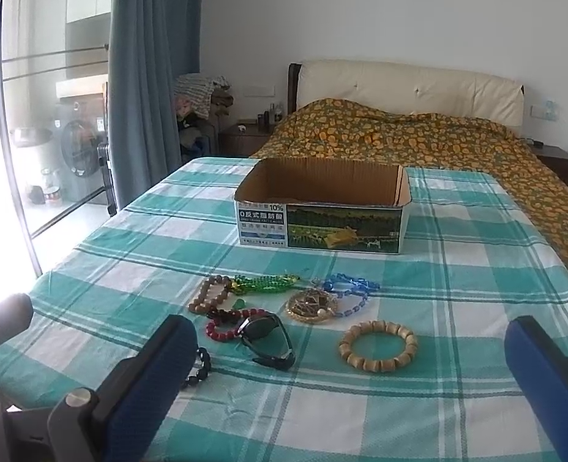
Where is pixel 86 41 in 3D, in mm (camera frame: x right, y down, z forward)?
(-1655, -1444, 2440)

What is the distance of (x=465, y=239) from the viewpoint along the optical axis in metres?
0.628

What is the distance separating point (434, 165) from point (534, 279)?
1.554 metres

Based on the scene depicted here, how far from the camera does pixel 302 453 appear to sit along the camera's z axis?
0.974 feet

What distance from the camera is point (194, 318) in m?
0.475

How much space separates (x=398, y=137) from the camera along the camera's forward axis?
2236mm

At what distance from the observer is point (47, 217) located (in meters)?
1.828

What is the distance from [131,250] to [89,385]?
304 millimetres

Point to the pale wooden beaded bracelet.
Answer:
(377, 345)

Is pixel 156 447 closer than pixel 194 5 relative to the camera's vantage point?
Yes

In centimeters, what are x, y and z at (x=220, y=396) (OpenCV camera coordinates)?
(-7.1, 17.0, 36.2)

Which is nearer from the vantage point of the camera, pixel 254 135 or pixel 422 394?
pixel 422 394

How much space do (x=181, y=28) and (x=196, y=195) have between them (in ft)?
7.413

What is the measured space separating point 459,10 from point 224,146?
207.2 centimetres

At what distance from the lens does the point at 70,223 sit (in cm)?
200.2

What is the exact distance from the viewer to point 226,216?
0.746 m

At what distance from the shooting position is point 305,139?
231.8cm

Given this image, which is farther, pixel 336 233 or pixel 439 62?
pixel 439 62
